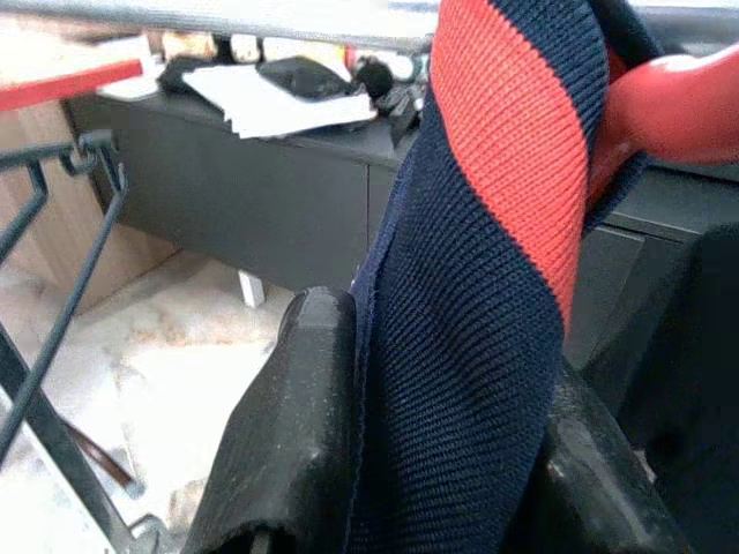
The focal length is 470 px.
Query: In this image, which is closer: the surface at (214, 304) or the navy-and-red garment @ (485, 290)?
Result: the navy-and-red garment @ (485, 290)
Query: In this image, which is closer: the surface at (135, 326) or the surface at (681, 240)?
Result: the surface at (681, 240)
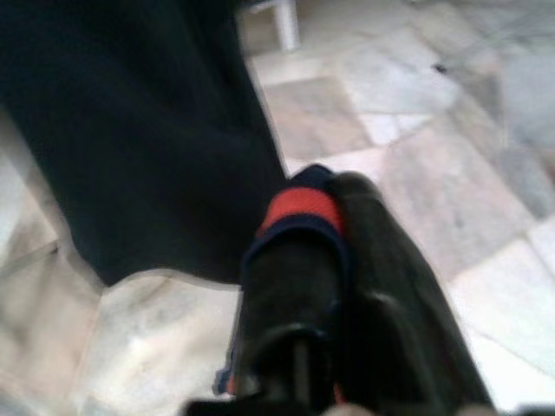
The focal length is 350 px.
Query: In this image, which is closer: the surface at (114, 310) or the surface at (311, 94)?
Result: the surface at (114, 310)
